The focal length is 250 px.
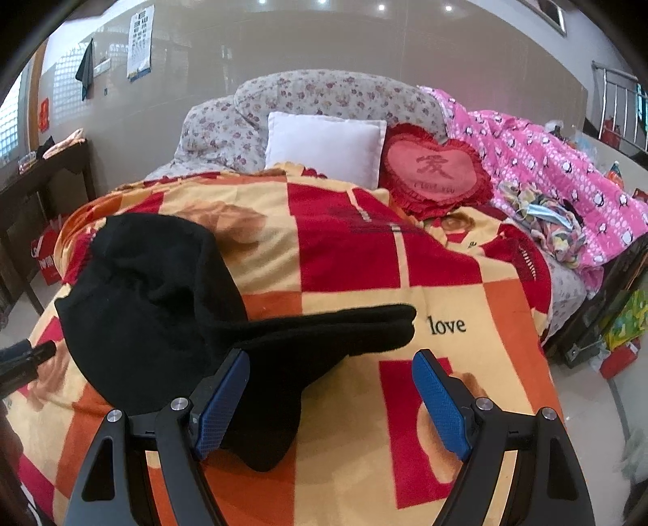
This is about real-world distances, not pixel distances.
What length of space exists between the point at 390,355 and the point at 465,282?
0.543 ft

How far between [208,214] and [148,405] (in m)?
0.265

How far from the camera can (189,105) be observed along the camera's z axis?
87.0cm

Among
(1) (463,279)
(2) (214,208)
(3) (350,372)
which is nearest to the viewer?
(3) (350,372)

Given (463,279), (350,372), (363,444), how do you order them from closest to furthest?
(363,444), (350,372), (463,279)

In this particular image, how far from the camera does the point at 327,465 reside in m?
0.170

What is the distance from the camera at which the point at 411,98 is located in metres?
0.732

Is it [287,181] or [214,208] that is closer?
[214,208]

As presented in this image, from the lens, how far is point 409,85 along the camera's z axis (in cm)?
73.8

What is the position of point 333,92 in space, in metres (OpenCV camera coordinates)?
(0.027, -0.722, 0.720)

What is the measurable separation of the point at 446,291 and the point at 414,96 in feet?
2.924

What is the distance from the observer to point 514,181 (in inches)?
30.52

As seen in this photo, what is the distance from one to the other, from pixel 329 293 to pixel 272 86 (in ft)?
2.913

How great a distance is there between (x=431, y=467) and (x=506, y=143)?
4.209ft

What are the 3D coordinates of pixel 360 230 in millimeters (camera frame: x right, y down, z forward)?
(46, -75, 323)

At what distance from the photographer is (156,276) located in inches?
10.70

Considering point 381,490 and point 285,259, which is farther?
point 285,259

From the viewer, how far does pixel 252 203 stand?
1.374 ft

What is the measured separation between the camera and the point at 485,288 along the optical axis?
313mm

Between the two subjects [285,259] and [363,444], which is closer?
[363,444]

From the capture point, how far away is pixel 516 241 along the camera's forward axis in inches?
19.26

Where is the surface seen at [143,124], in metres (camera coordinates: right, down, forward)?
(-1.026, -0.913, 0.892)

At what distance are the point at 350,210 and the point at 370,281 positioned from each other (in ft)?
0.620
